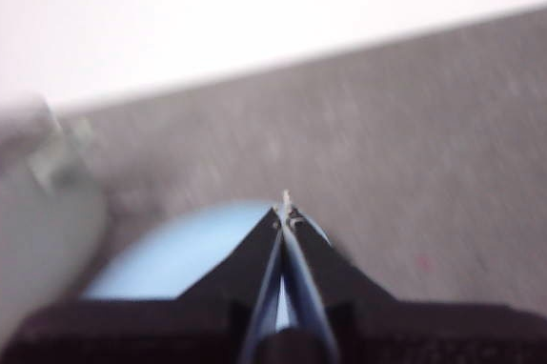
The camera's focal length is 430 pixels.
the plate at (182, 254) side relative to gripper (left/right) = Left.
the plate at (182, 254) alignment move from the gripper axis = Left: 3.4 in, down: 6.2 in.
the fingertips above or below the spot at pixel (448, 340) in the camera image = Above.
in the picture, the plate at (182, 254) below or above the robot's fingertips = Below.
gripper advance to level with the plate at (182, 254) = 7.5 in.
